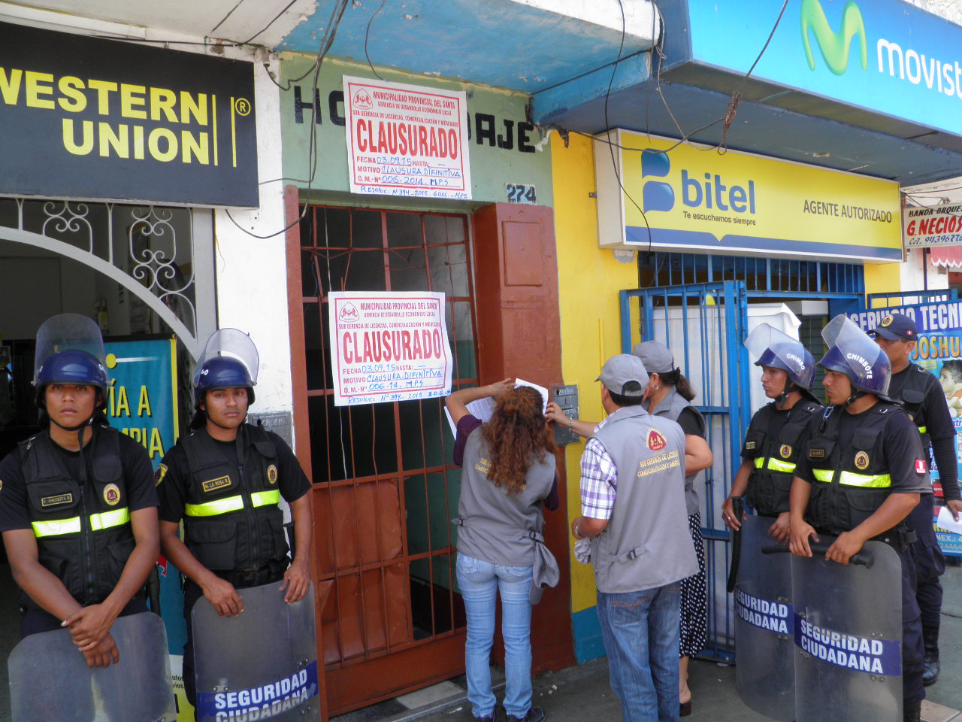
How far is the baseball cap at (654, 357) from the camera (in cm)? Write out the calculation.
Opposite edges: (632, 354), (672, 354)
True size ~ 18.1 cm
Size in pixels = 672 - 632 = 40 px
Focal length ~ 780 px
Depth = focal length * true size / size in pixels = 780 * 18.1 / 40 = 353.0 cm
